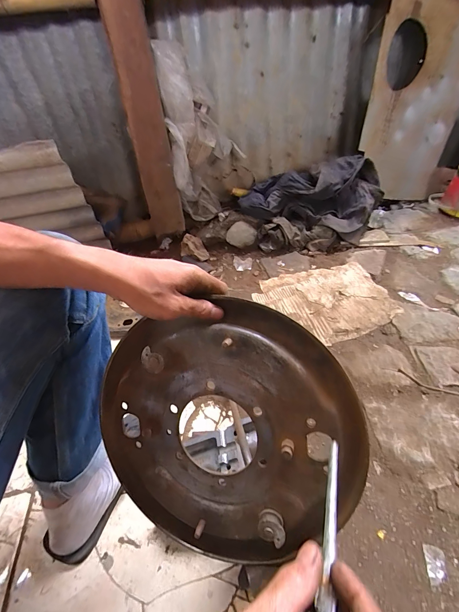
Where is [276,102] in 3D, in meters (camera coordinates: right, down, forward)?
(0.162, -0.696, 1.013)

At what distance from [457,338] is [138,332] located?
73.8 cm

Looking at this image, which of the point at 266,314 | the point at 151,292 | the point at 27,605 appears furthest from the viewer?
the point at 27,605

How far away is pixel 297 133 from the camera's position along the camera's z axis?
1.080 m

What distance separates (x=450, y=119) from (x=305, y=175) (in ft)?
2.089

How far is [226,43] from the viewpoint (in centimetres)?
87.4

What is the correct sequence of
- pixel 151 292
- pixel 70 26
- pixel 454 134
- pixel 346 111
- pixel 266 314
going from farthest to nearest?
pixel 454 134, pixel 346 111, pixel 70 26, pixel 266 314, pixel 151 292

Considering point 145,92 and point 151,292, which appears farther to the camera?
point 145,92

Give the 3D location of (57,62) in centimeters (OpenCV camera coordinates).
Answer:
(-48.8, -68.9, 84.0)

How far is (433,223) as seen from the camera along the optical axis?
109.5 centimetres

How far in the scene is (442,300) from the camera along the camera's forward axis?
0.799 metres

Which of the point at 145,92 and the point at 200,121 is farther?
the point at 200,121

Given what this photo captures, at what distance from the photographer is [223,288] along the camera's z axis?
12.53 inches

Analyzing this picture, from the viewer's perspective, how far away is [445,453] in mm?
516

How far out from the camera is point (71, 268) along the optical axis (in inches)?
10.20

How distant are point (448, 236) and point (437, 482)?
85.2cm

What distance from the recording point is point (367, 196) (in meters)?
0.996

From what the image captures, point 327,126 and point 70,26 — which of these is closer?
point 70,26

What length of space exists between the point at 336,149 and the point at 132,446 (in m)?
1.180

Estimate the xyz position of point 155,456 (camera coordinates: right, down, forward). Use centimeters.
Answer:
(-8.9, 18.1, 35.6)

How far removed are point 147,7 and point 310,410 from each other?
1034 millimetres

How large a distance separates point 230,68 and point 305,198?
0.460m

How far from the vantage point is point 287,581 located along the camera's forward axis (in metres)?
0.163
